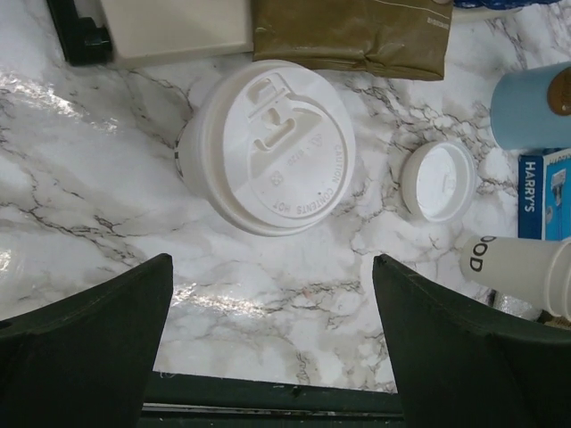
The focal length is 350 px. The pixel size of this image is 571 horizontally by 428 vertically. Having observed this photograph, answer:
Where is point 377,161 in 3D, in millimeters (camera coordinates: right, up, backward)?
(95, 60, -369)

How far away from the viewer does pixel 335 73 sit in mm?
327

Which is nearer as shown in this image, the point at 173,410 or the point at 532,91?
the point at 173,410

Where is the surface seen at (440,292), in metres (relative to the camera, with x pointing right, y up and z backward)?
(0.043, -0.021, -0.099)

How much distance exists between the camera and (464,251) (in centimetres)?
46.6

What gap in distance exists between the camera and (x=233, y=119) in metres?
0.152

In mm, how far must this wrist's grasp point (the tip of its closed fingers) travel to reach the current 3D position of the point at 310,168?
57

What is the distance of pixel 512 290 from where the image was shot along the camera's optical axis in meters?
0.414

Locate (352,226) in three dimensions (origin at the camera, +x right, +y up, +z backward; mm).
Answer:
(67, -9, -363)

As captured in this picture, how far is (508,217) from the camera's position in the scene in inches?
20.44

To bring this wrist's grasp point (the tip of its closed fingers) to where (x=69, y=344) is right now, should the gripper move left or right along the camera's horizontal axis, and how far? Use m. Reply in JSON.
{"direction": "left", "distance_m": 0.043}

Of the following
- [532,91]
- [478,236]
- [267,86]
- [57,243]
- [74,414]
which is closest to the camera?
[74,414]

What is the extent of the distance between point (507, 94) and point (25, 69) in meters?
0.508

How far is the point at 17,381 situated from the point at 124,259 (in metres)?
0.202

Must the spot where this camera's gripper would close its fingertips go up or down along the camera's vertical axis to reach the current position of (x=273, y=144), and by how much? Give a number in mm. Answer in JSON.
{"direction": "up", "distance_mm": 54}

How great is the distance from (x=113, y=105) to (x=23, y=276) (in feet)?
0.416

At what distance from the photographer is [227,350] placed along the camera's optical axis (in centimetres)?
30.6

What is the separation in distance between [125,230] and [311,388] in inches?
10.04

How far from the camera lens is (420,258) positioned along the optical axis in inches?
16.77

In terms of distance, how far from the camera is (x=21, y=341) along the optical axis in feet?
0.210

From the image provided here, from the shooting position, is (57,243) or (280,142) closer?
(280,142)

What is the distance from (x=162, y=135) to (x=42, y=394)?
0.703ft

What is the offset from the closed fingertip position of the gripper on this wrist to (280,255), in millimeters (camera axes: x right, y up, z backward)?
(0, -15, -172)

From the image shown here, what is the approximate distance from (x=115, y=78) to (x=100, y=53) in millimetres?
25

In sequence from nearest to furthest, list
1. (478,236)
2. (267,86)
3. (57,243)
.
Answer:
(267,86)
(57,243)
(478,236)

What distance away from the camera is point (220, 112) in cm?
15.3

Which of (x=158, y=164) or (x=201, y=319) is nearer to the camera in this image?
(x=158, y=164)
